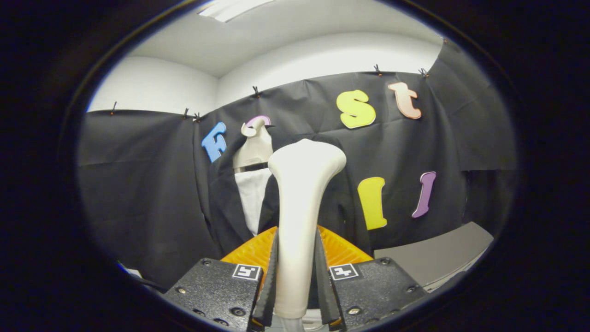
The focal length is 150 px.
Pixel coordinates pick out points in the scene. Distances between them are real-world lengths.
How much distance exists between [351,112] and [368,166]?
32.8 cm

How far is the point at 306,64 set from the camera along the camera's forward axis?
94.8cm

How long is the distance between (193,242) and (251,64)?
1.98 m

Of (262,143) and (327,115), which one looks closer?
(262,143)

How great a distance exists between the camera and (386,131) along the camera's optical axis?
0.63 meters

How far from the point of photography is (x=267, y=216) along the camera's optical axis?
298 mm

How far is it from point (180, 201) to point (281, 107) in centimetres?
95.4

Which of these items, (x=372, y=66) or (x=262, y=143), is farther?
(x=372, y=66)

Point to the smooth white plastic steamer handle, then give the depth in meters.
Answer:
[302, 184], 0.138 meters

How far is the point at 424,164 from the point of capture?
557 millimetres

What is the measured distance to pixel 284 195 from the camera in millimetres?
138

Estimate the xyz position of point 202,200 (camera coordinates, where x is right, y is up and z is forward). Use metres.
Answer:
(-0.677, -0.262, 0.856)

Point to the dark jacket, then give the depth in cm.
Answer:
[226, 203], 34.1 cm

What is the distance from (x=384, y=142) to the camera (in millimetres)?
632

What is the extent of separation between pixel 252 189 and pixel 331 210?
19.0 cm

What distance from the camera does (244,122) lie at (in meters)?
0.88

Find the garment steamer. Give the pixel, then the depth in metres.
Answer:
(302, 203), 0.130 metres

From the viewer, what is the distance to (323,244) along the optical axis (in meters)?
0.10

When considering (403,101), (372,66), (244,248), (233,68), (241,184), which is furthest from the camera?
(233,68)

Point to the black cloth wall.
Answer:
(138, 193)

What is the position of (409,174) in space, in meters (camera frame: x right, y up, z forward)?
(0.546, -0.036, 0.589)
